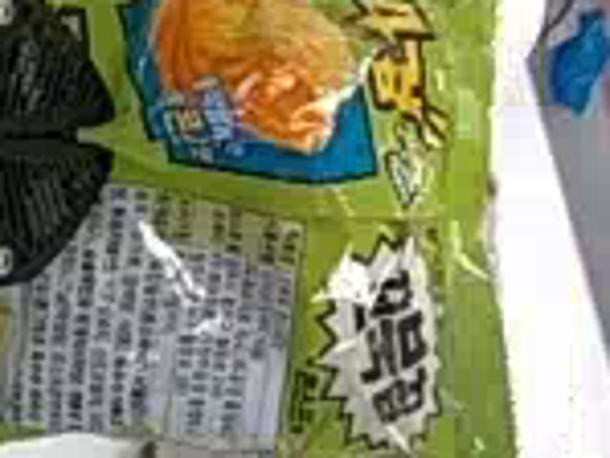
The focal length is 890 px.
Prompt: Tell which is farther away: the spot at pixel (x=550, y=226) or the spot at pixel (x=558, y=402).
[A] the spot at pixel (x=558, y=402)
[B] the spot at pixel (x=550, y=226)
Response: A

Prompt: How far from the camera would you say the spot at pixel (x=575, y=2) is?
[A] 9 feet
[B] 4 feet
Response: A

Prompt: How far is the spot at pixel (x=567, y=145) from me, looking through this camera?
[A] 17 feet
[B] 6 feet
[C] 10 feet
Response: C

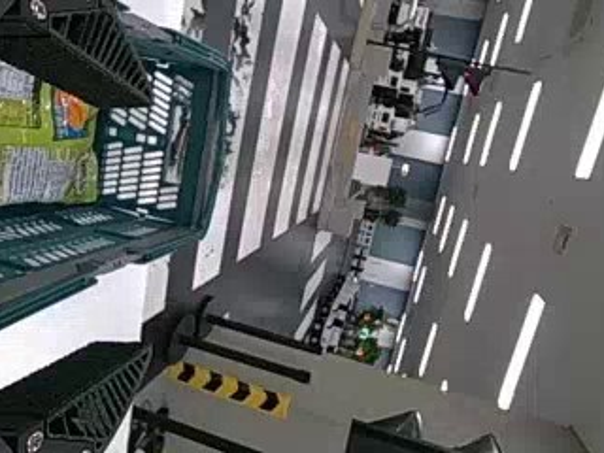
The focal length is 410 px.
Prompt: Tell which is farther away: the spot at pixel (x=306, y=55) or the crate near (x=214, y=142).
[A] the crate near (x=214, y=142)
[B] the spot at pixel (x=306, y=55)
Response: B

Prompt: How far from the camera would you say the spot at pixel (x=391, y=431) is?
[A] 6 feet
[B] 3 feet
[C] 2 feet
[D] 10 feet
Response: A

Prompt: How far is the spot at pixel (x=274, y=240) from me, looking through this camera?
[A] 14 feet
[B] 9 feet
[C] 6 feet
[D] 4 feet
Response: A

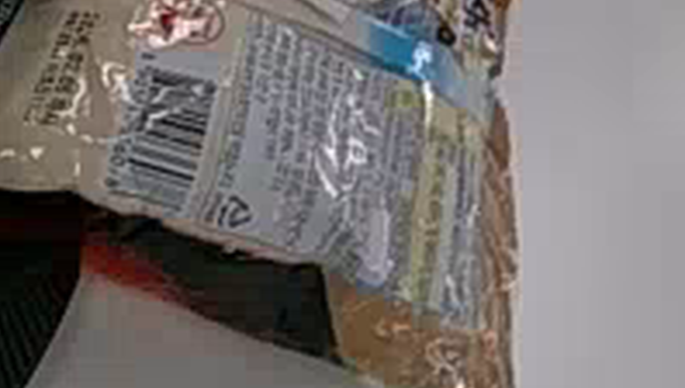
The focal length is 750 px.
Prompt: Tell which is farther away: the spot at pixel (x=247, y=375) or the spot at pixel (x=645, y=316).
[A] the spot at pixel (x=645, y=316)
[B] the spot at pixel (x=247, y=375)
Response: A

Prompt: How far from the camera would you say the spot at pixel (x=531, y=116) is?
[A] 9 feet
[B] 2 feet
[C] 1 foot
[D] 4 feet
Response: C

Prompt: How far is the spot at pixel (x=641, y=316) from me, looking through this camera? No need to be exact.
Response: 1 foot

